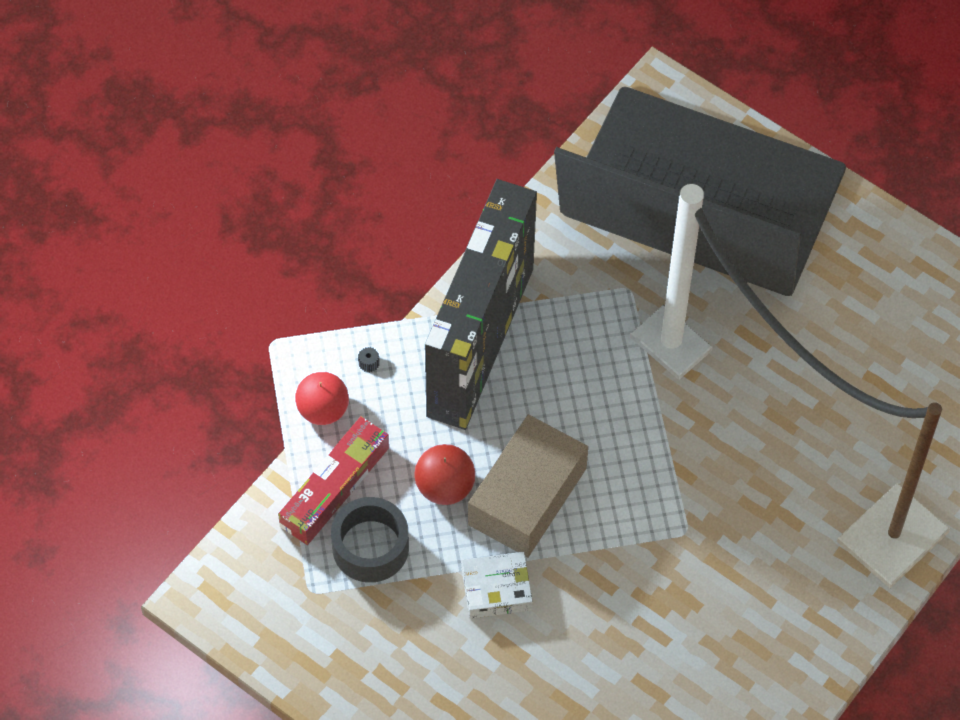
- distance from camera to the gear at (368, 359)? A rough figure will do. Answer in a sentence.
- The gear at (368, 359) sits about 12 ft away.
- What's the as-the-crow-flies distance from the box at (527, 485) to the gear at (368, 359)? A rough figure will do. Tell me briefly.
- Best guess: 1 ft.
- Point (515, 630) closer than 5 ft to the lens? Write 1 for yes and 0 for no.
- 0
